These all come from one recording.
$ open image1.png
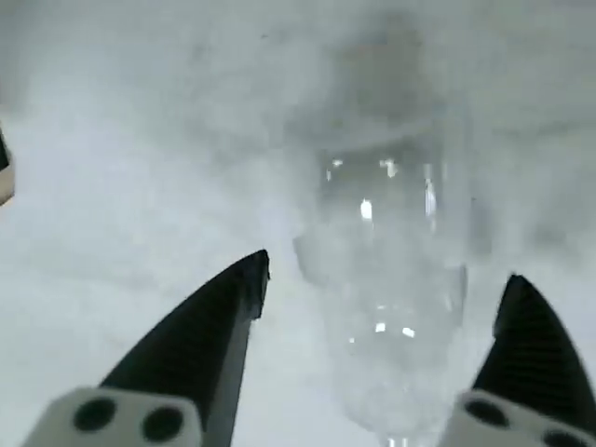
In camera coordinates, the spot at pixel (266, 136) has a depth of 144 millimeters.
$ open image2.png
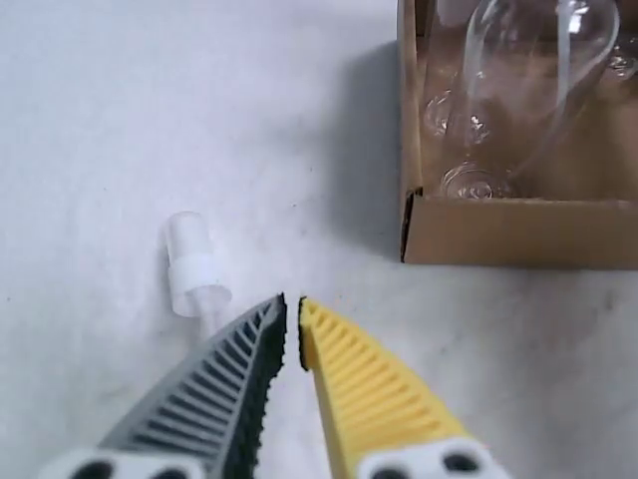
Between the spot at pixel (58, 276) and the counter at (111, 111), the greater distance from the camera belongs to the counter at (111, 111).
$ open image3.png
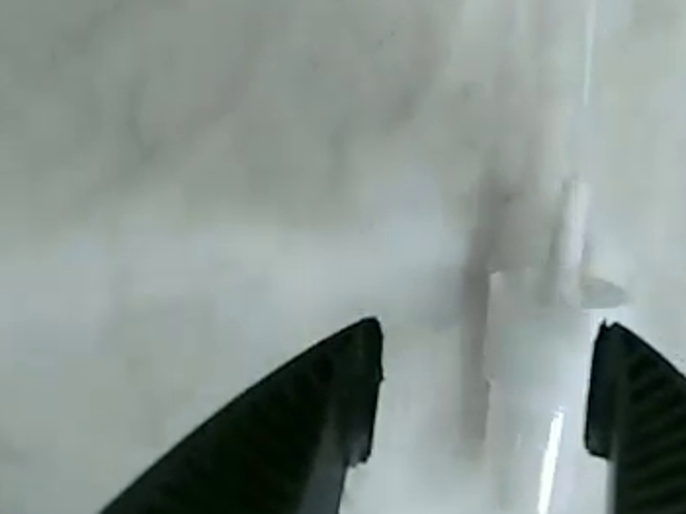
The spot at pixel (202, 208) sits 148 millimeters from the camera.
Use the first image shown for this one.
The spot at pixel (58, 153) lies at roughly 168 millimeters from the camera.
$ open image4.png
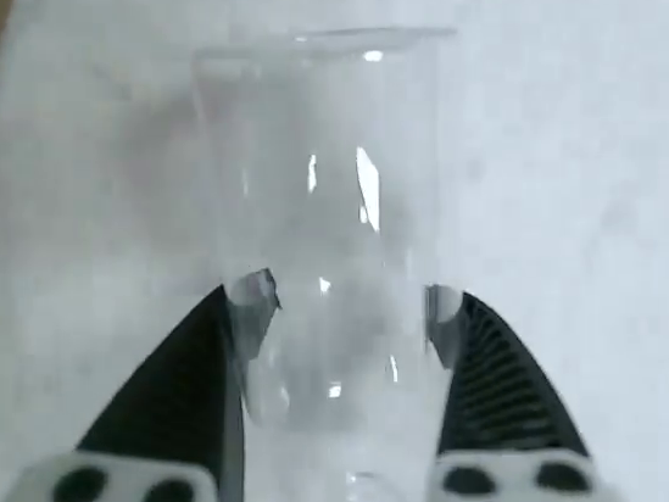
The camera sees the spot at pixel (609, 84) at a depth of 125 millimeters.
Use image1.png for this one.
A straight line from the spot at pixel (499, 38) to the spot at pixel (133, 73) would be 118 millimeters long.
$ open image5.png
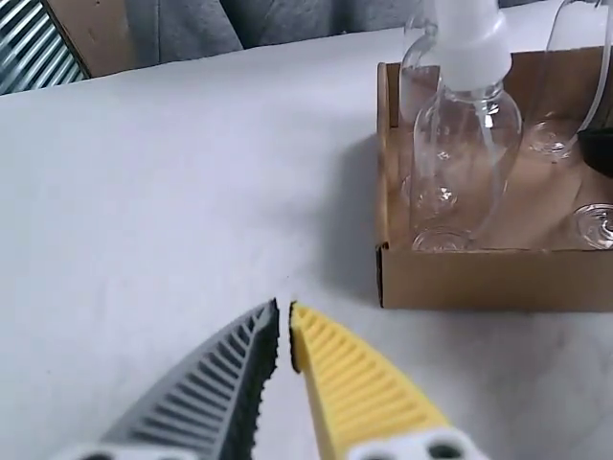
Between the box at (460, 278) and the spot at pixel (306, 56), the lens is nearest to the box at (460, 278).
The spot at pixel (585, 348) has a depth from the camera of 183 millimeters.
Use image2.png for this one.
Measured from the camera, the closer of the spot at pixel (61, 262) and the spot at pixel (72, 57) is the spot at pixel (61, 262).
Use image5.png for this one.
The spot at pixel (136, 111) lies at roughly 341 millimeters from the camera.
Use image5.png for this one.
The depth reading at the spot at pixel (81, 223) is 269 millimeters.
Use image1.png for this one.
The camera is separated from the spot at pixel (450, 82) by 123 millimeters.
